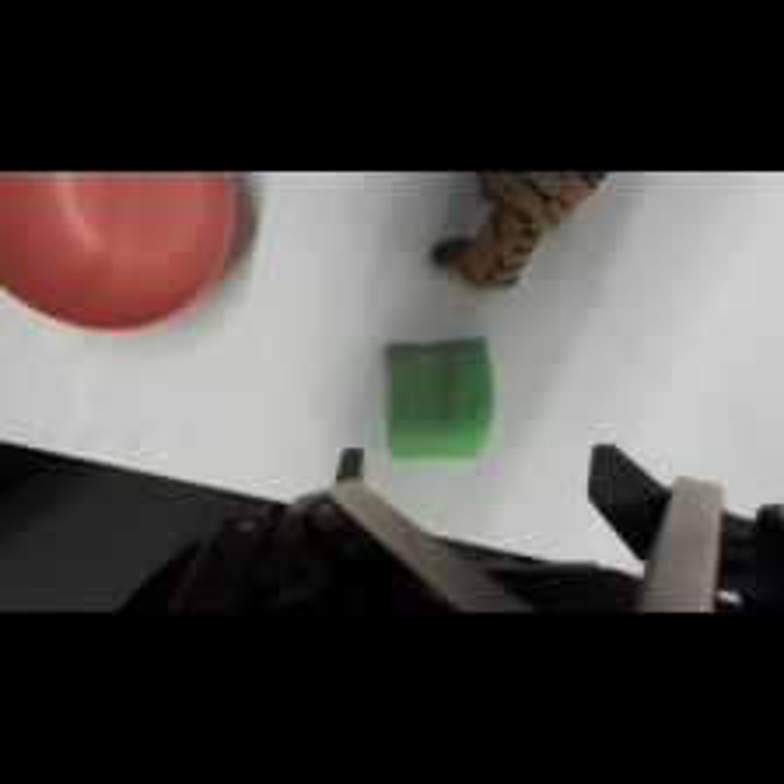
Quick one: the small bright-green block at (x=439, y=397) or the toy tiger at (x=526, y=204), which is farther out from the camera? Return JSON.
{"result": "small bright-green block"}
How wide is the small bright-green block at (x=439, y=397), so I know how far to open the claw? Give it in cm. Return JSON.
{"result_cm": 7.5}
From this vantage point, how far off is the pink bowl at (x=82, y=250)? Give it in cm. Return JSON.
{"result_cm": 29.8}
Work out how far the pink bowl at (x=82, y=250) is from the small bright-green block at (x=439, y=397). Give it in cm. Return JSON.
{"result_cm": 27.4}
